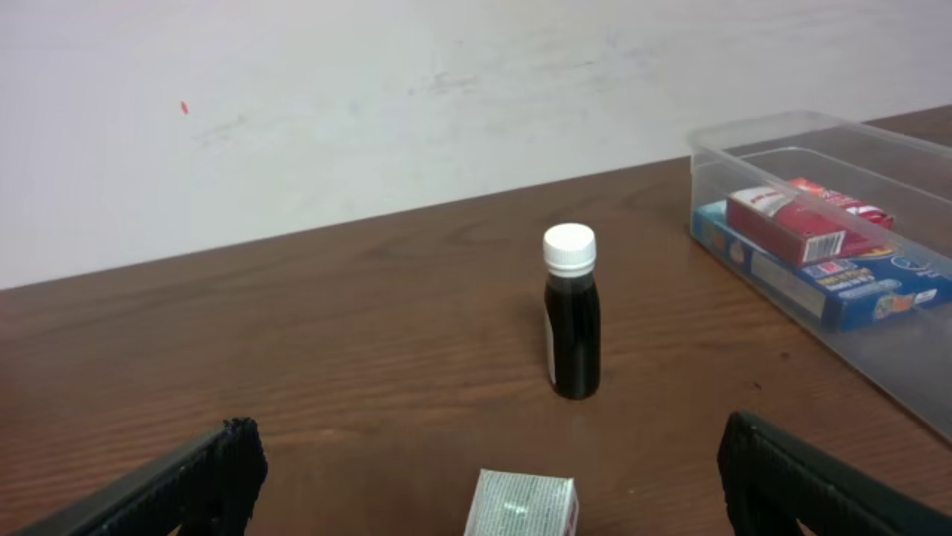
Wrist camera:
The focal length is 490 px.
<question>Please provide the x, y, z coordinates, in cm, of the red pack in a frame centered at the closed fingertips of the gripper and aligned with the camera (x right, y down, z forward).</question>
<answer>(21.6, -7.3, 26.3)</answer>
